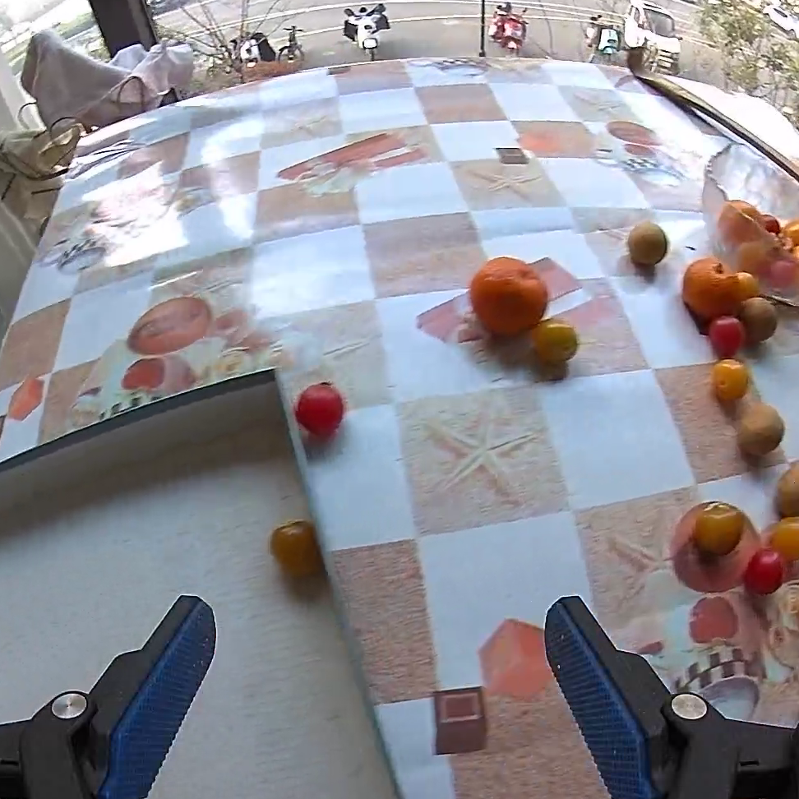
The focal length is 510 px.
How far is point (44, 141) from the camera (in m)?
0.546
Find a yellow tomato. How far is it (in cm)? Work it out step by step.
Location: (294, 548)
Edges: (288, 523), (301, 576)
Size in the image = sqrt((301 - 288)**2 + (576 - 523)**2) = 55 px
Physical size ~ 2.1 cm
Depth = focal length * physical size / size in the image = 510 * 2.1 / 55 = 19.5 cm
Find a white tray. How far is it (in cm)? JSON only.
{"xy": [62, 588], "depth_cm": 19.9}
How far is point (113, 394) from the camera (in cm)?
24.5
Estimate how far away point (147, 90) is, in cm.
53.9
